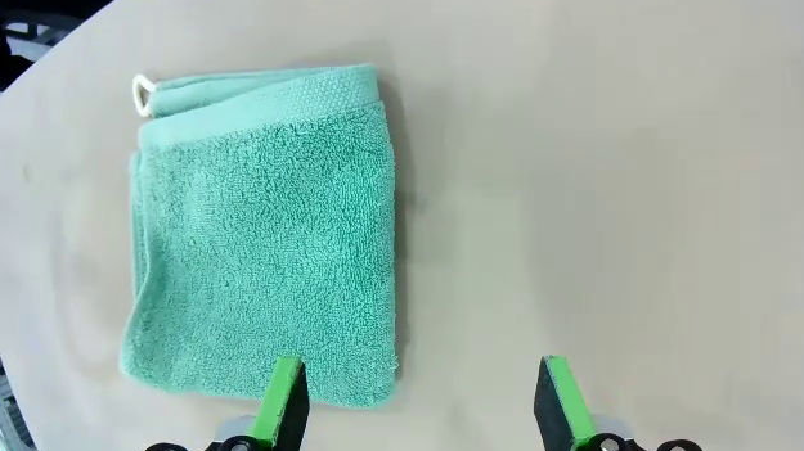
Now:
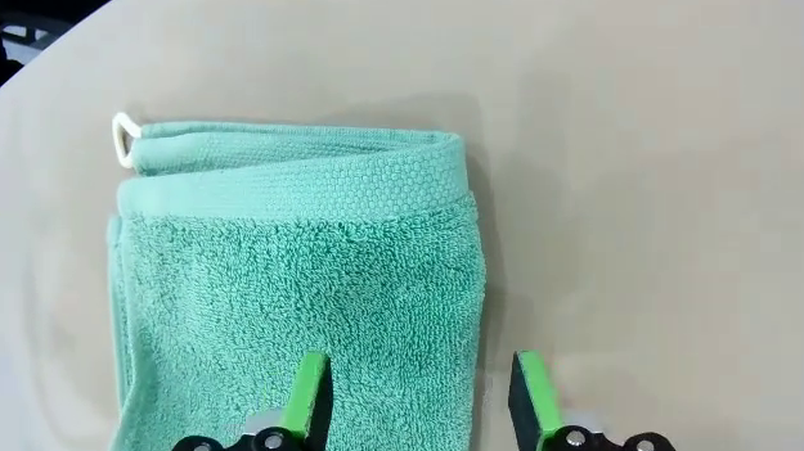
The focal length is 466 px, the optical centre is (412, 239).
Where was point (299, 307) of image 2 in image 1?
[267, 190]
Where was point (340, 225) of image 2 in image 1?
[290, 125]
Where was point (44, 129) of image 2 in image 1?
[71, 98]
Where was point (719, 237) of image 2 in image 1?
[574, 126]
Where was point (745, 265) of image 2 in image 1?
[599, 147]
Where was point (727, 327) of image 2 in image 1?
[591, 197]
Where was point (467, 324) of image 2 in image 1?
[381, 192]
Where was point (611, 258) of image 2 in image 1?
[489, 147]
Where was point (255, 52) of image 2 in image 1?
[238, 24]
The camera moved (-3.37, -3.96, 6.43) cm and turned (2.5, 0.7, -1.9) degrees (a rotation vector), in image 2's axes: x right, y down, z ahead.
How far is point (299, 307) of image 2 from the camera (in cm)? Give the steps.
Match in image 1: (267, 190)
Lens distortion: small
Corrected for the turn = (267, 190) rotated by (-2.5, -0.7, 1.9) degrees = (263, 205)
Disparity in y = 205 - 307 = -102 px
Pixels from centre = 205 - 239 = -34 px
Depth = (focal length * move down - pixels from centre * move ahead) / disparity = (466 * (-3.96) - (-34) * 6.43) / (-102) = (-1845.36 - (-218.62)) / (-102) = -1626.74 / (-102) = 15.9 cm
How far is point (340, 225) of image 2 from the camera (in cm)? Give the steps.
Match in image 1: (290, 125)
Lens distortion: small
Corrected for the turn = (290, 125) rotated by (-2.5, -0.7, 1.9) degrees = (289, 142)
Disparity in y = 142 - 225 = -83 px
Pixels from centre = 142 - 239 = -97 px
Depth = (focal length * move down - pixels from centre * move ahead) / disparity = (466 * (-3.96) - (-97) * 6.43) / (-83) = (-1845.36 - (-623.71)) / (-83) = -1221.65 / (-83) = 14.7 cm
